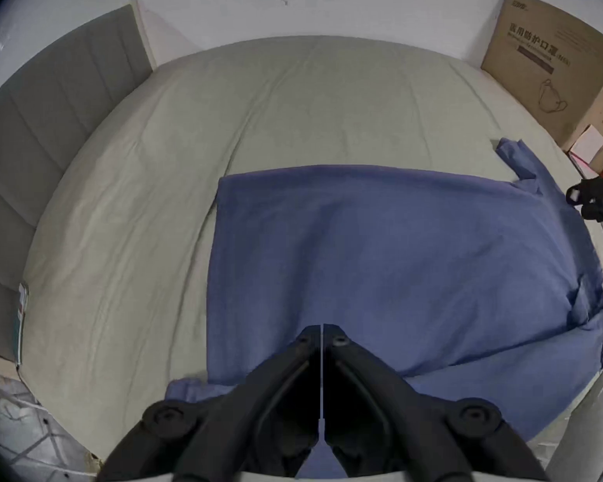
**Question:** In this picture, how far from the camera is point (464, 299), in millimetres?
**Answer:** ~166 millimetres.

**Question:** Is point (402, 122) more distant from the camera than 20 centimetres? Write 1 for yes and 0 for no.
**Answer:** 1

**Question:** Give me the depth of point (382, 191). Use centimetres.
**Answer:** ~21.8 centimetres.

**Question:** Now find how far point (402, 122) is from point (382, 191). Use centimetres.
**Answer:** ~17.2 centimetres.

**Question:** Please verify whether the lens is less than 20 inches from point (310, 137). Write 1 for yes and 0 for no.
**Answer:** 1

